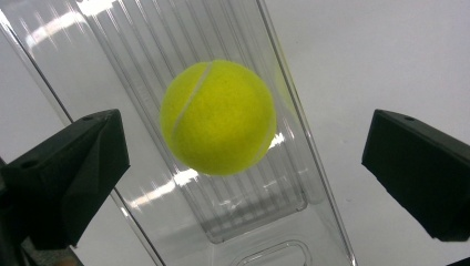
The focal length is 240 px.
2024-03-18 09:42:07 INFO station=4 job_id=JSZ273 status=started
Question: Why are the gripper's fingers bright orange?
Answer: They aren't bright orange; the gripper's fingers are black or very dark.

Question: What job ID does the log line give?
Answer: The job ID in the log line is JSZ273.

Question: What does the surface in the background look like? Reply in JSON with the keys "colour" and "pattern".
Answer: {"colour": "white or light grey", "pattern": "plain"}

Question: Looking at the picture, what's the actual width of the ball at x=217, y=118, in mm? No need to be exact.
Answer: I'd estimate 62 millimeters.

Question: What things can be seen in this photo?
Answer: A yellow-green tennis ball, a clear ridged plastic tray or container, and two dark gripper fingers are in view.

